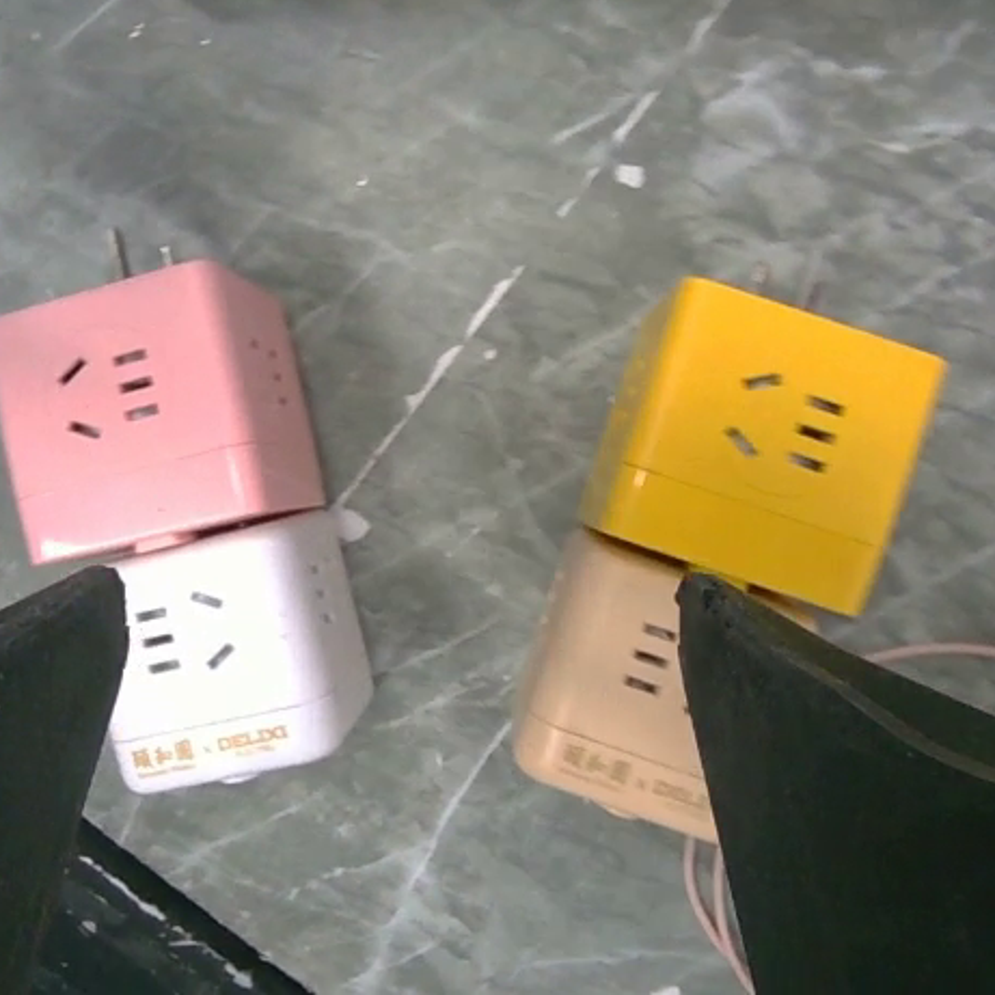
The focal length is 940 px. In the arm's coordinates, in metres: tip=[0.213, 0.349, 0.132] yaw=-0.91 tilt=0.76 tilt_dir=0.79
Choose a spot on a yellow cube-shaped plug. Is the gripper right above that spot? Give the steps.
Yellow cube-shaped plug: at (769, 417)
Spot straight below the gripper: (470, 489)
Gap right in the image ≈ 0.070 m
Gap up in the image ≈ 0.024 m
Image right, in the arm's axes = (cos(yaw), sin(yaw)) = (cos(-0.91), sin(-0.91)) = (0.614, -0.790)
Image up, in the arm's axes = (-sin(yaw), cos(yaw)) = (0.790, 0.614)
Move = gap right × image right + gap up × image up = 0.070 × (0.614, -0.790) + 0.024 × (0.790, 0.614) = (0.062, -0.041) m
New position = tip + move = (0.213, 0.349) + (0.062, -0.041) = (0.275, 0.308) m
Distance to move = √(0.062² + (-0.041)²) = 0.074 m
Lined up (within 0.02 m)? 0.074 ≥ 0.02, so no
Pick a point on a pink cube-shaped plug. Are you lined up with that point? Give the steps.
Pink cube-shaped plug: at (152, 411)
Spot straight below the gripper: (470, 489)
Gap right in the image ≈ -0.065 m
Gap up in the image ≈ 0.025 m
Image right, in the arm's axes = (cos(yaw), sin(yaw)) = (cos(-0.91), sin(-0.91)) = (0.614, -0.790)
Image up, in the arm's axes = (-sin(yaw), cos(yaw)) = (0.790, 0.614)
Move = gap right × image right + gap up × image up = -0.065 × (0.614, -0.790) + 0.025 × (0.790, 0.614) = (-0.020, 0.067) m
New position = tip + move = (0.213, 0.349) + (-0.020, 0.067) = (0.193, 0.416) m
Distance to move = √((-0.020)² + 0.067²) = 0.070 m
Lined up (within 0.02 m)? 0.070 ≥ 0.02, so no
